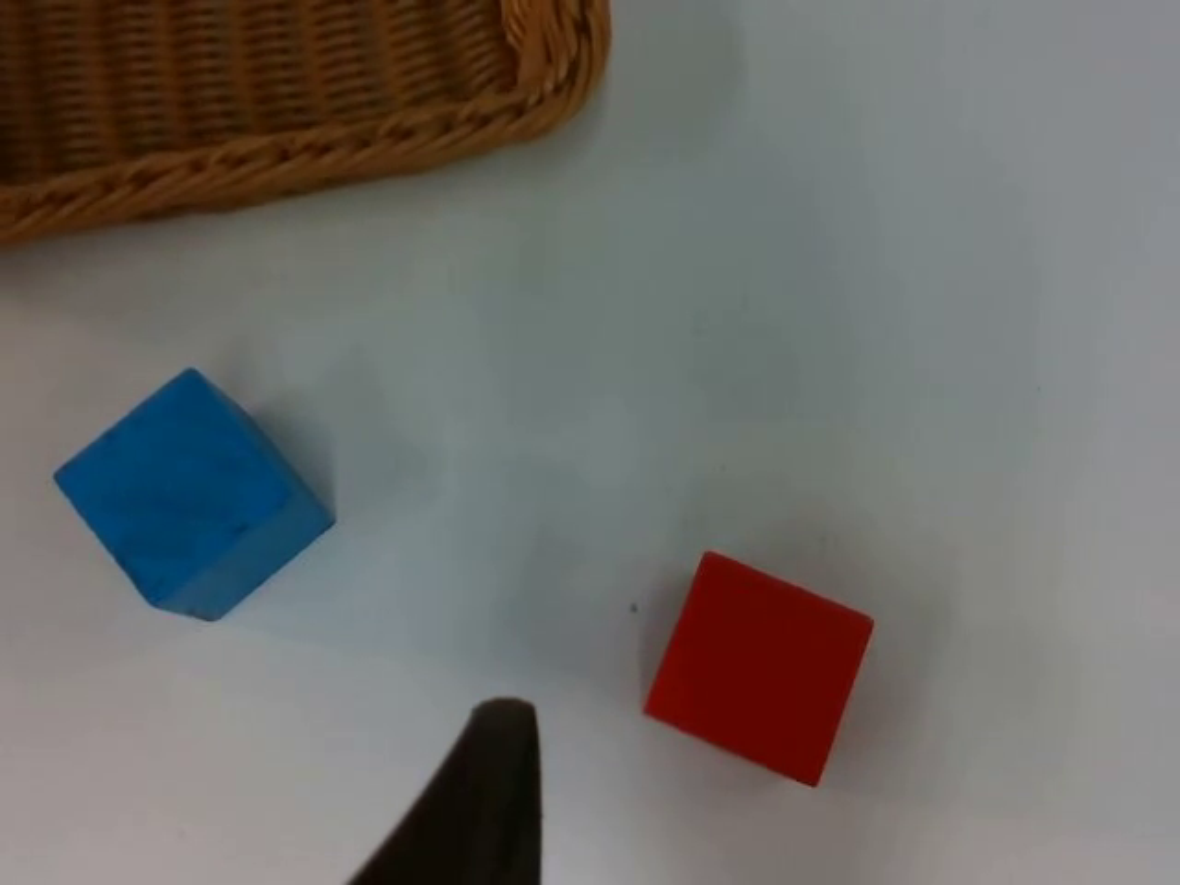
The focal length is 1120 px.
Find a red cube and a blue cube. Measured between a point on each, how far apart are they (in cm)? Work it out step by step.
Red cube: at (756, 677), depth ≈ 29.1 cm
Blue cube: at (181, 489), depth ≈ 31.3 cm
Difference in the image plane ≈ 16.3 cm
Depth difference = 31.3 − 29.1 = 2.2 cm
Distance = √(difference in the image plane² + depth difference²) = √(16.3² + 2.2²) = 16.4 cm
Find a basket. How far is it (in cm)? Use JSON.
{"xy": [144, 109], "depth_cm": 37.9}
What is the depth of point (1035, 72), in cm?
38.5
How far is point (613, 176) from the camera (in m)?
0.383
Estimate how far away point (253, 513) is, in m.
0.311
